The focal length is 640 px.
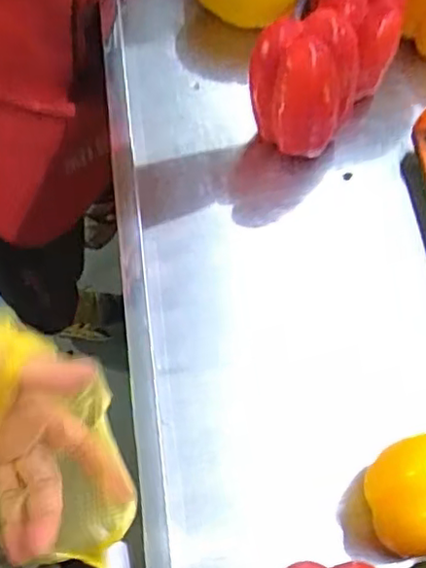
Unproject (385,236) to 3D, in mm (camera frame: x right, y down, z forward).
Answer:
(191, -45, 757)

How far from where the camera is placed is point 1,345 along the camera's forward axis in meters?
0.349

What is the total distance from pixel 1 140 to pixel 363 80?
335 mm

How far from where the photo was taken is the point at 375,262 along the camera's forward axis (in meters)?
0.767

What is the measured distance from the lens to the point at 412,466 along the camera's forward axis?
398 millimetres

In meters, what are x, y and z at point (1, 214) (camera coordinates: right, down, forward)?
(-0.240, -0.073, 0.734)

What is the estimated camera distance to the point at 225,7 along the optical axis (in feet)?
2.237

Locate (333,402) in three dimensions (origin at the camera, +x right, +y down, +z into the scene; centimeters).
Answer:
(14.5, 14.8, 77.4)

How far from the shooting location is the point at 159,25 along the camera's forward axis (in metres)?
0.697

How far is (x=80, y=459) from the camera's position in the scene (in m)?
0.367

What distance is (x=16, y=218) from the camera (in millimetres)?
751

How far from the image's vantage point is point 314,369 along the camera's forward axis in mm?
777

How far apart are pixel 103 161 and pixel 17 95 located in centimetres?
17.5

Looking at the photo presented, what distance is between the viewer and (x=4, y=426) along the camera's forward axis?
37.1 centimetres

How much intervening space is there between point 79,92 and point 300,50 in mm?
247

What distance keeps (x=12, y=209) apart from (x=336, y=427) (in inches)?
17.96
